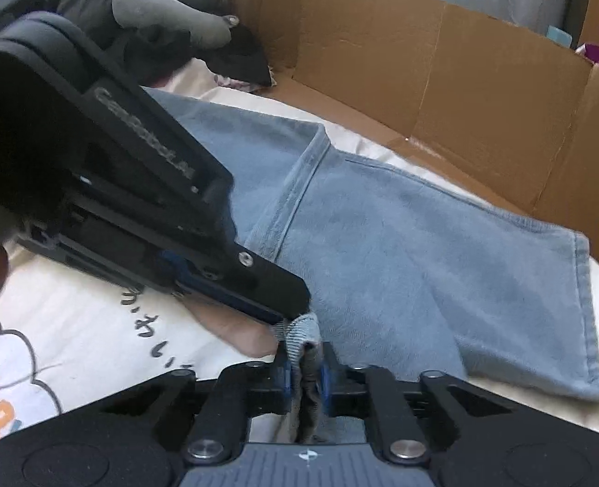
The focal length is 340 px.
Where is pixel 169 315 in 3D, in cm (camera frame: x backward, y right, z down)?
(-21.9, -9.0, 4.8)

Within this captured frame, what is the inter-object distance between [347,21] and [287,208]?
0.40m

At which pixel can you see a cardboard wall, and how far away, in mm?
[452,70], 385 mm

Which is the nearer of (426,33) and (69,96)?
(69,96)

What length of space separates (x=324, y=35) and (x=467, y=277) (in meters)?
0.49

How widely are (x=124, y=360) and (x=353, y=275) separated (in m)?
0.17

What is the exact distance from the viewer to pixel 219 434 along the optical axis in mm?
58

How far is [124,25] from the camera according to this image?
46.7 centimetres

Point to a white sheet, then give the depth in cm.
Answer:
[59,337], 19.3 cm

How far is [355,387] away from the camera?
0.291 feet

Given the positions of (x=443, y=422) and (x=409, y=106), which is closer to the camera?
(x=443, y=422)

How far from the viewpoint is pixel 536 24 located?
325 millimetres

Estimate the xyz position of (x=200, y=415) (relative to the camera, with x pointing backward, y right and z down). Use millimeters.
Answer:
(-65, -22, 36)

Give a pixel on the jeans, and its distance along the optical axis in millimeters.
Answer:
[382,250], 264 millimeters

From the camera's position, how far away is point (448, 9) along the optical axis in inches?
13.49

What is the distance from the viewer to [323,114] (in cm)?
52.3

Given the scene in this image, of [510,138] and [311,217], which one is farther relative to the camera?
[510,138]

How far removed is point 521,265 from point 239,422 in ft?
0.99

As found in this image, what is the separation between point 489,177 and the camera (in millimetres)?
400

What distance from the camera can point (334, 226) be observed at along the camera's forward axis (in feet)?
0.92
